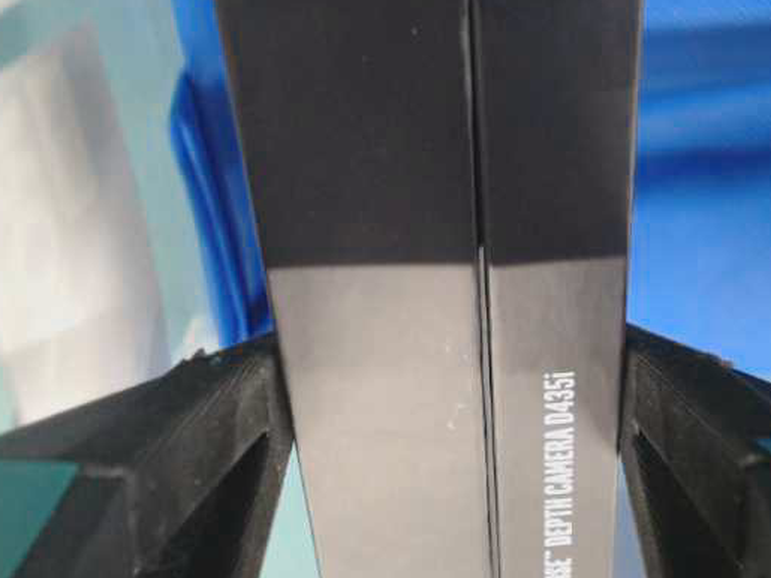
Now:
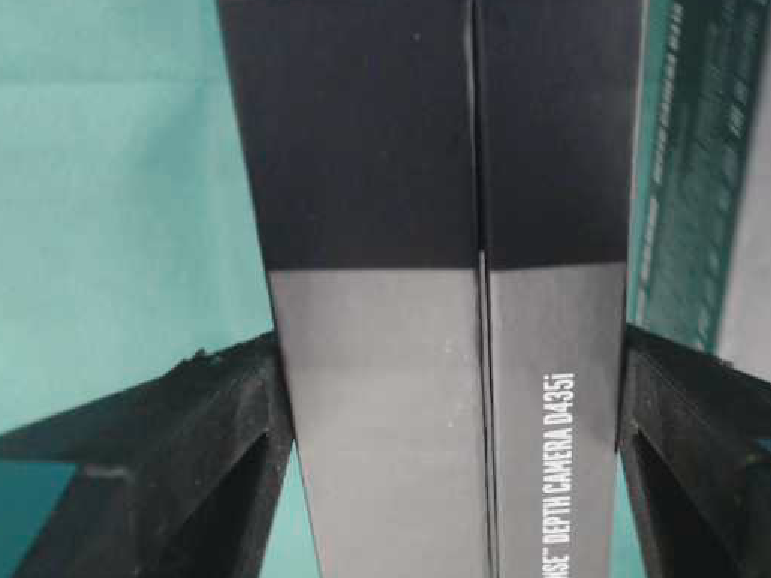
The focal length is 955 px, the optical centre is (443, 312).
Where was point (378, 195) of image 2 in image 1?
moved
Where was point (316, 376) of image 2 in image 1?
moved
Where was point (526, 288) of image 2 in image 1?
moved
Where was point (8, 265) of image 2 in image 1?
out of view
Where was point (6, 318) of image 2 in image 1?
out of view
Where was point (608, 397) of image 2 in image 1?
moved
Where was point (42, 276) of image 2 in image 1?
out of view
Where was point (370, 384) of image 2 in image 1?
moved
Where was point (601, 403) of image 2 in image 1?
moved
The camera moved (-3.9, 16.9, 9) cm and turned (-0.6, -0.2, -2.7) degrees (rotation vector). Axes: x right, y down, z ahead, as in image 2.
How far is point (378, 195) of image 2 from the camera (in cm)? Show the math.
Same point in image 1: it moved, so can't triangulate
Depth by eye ~ 12.6 cm
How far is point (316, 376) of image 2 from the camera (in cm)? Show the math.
Same point in image 1: it moved, so can't triangulate
Depth by eye ~ 14.3 cm
